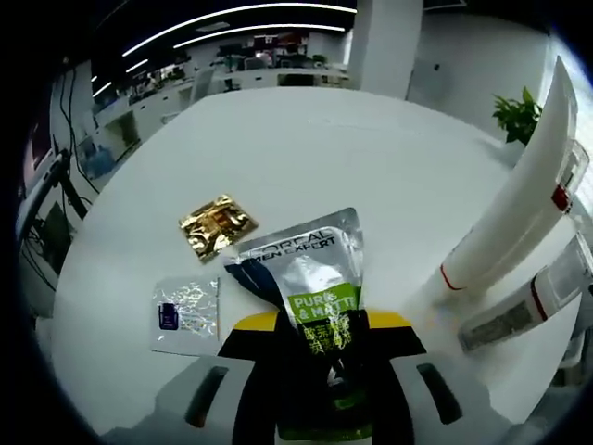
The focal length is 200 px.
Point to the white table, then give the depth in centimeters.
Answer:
(371,158), 27.9 centimeters

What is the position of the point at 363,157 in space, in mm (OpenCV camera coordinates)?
(73, -109, 279)

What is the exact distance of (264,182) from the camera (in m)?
0.220

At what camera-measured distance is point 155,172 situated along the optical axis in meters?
0.234

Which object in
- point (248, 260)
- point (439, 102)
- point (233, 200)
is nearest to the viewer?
point (248, 260)

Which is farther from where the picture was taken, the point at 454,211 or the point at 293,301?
the point at 454,211

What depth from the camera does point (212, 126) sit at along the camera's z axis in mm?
358

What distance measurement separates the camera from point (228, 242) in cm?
16.1

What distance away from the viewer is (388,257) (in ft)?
0.534

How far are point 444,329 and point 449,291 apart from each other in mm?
37

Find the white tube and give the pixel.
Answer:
(519, 204)

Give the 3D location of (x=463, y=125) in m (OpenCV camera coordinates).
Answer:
(0.844, -0.586, 0.762)

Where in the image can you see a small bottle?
[519, 311]

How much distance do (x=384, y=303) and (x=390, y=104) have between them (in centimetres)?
80.6

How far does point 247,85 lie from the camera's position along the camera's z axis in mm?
1552

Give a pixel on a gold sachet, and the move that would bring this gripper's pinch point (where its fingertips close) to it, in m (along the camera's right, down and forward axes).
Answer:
(216,225), offset (-0.094, -0.053, 0.048)

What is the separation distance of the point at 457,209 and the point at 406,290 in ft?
0.544

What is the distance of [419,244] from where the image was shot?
174mm

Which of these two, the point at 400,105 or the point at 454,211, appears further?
the point at 400,105

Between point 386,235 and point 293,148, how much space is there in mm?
192

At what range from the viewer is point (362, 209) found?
200 millimetres
